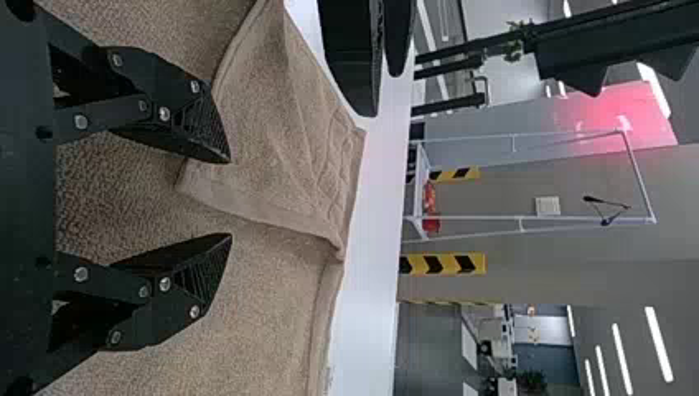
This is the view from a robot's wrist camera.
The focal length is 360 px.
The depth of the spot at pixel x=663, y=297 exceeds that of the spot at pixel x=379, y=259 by 1632 mm.
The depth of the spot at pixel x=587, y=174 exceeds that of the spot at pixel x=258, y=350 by 1839 mm.
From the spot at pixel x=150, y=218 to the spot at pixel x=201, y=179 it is 36 mm.
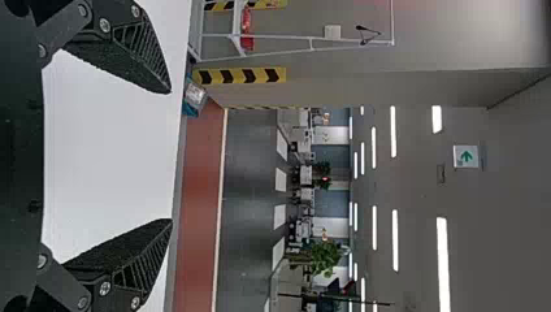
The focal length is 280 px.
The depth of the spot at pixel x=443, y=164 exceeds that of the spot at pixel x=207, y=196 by 911 mm.
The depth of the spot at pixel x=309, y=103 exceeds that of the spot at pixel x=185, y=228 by 426 mm.
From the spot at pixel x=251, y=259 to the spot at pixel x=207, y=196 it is 2197 mm.
